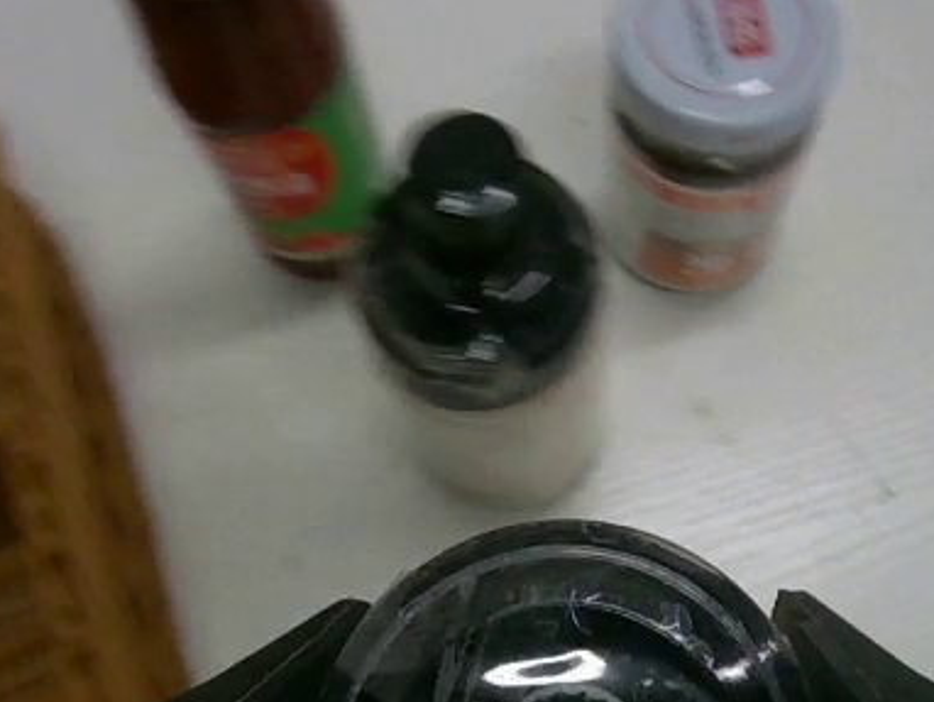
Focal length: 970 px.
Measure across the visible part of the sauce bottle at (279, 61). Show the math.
True size ≈ 4.6 cm
Edges: (180, 102), (343, 36)
Size in the image = sqrt((343 - 180)^2 + (102 - 36)^2) = 176 px
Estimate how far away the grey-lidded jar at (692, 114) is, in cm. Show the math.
True size ≈ 5.5 cm
Edges: (614, 114), (820, 114)
Size in the image = 820 - 614 = 206 px
Depth = focal length * true size / size in the image = 970 * 5.5 / 206 = 25.9 cm
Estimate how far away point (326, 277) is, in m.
0.330
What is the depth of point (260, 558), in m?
0.306
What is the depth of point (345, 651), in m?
0.115
